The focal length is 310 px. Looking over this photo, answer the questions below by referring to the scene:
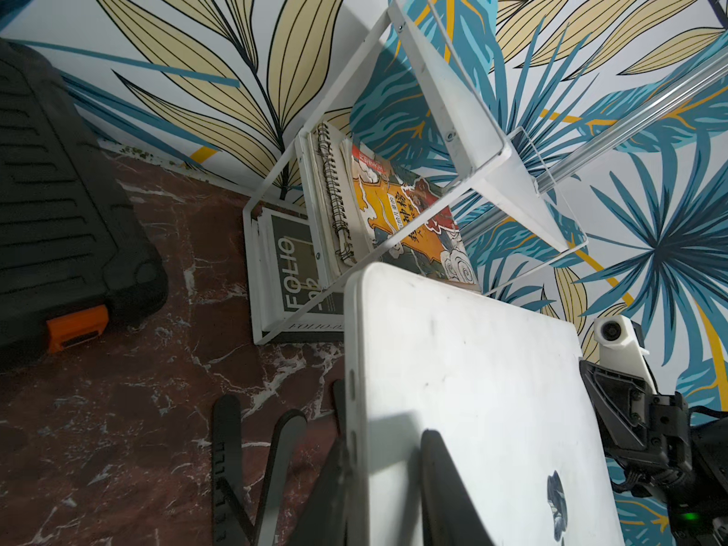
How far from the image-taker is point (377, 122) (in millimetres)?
514

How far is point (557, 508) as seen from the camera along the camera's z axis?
15.7 centimetres

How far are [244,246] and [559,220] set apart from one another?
724 millimetres

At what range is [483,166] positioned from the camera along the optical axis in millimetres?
201

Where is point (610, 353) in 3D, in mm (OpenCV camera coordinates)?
(283, 86, 330)

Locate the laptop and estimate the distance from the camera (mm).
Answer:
[469, 377], 126 mm

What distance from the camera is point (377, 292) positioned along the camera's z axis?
9.8 centimetres

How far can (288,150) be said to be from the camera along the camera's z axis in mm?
407

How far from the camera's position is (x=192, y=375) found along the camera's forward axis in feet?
1.177

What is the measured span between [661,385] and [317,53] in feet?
2.671

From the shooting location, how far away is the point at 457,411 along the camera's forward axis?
0.369 feet

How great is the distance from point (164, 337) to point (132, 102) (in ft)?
0.908

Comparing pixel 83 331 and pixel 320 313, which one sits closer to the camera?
pixel 83 331

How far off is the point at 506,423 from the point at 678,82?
845 mm

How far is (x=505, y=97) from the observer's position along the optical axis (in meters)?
0.533

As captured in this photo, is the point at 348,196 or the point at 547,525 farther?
the point at 348,196

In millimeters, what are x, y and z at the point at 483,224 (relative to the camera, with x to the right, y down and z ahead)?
(350, -131, 862)

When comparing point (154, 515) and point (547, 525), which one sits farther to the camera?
point (154, 515)
